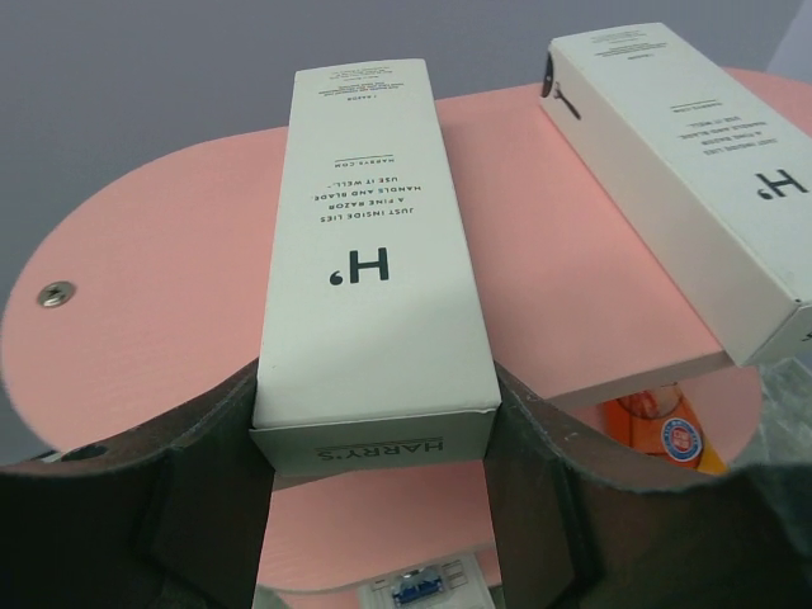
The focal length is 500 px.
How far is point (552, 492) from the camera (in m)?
0.07
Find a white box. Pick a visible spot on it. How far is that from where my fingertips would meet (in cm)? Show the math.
Where the fingertips would meet: pixel (384, 366), depth: about 14.9 cm
White box: pixel (706, 170), depth: about 16.6 cm
Forward = object depth - fingertip depth = 16.6 - 14.9 = 1.7 cm
Right of the fingertips: about 10.8 cm
Down from the fingertips: about -6.4 cm
Straight-line distance = sqrt(forward^2 + right^2 + down^2) = sqrt(1.7^2 + 10.8^2 + (-6.4)^2) = 12.7 cm
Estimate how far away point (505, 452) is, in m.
0.10
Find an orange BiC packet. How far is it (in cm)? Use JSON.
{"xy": [655, 421], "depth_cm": 29.1}
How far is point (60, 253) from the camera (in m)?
0.20
